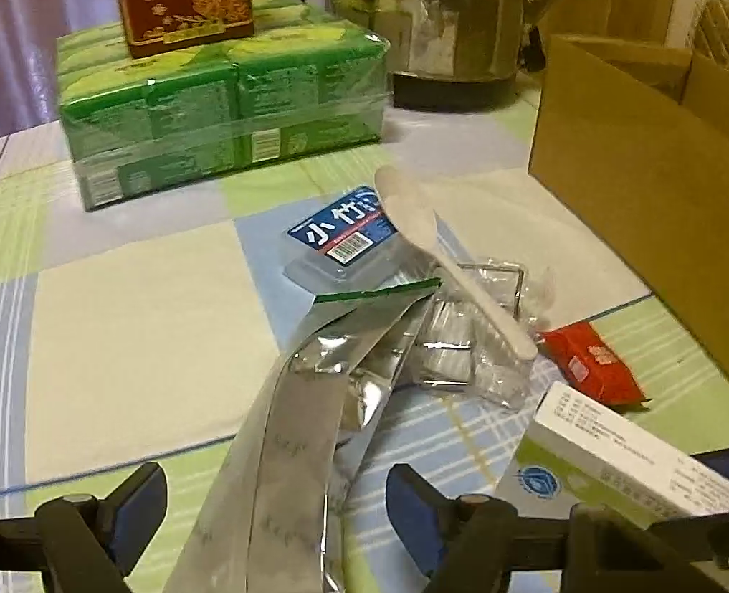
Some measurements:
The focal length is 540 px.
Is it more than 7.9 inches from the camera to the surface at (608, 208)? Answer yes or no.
Yes
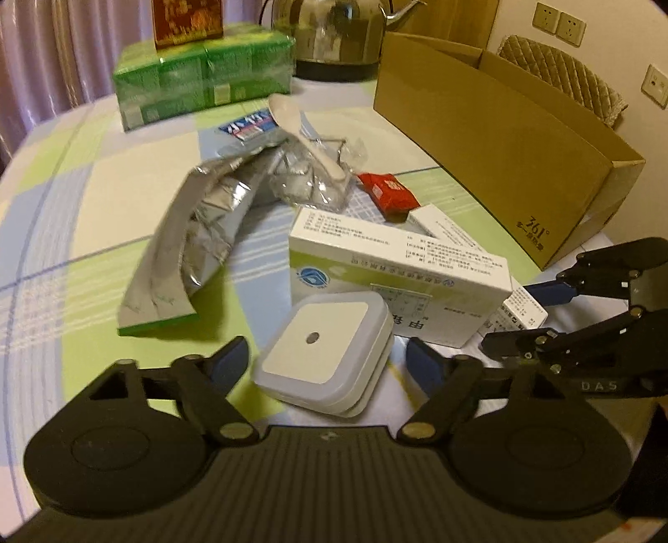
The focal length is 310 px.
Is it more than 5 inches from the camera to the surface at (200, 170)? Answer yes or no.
Yes
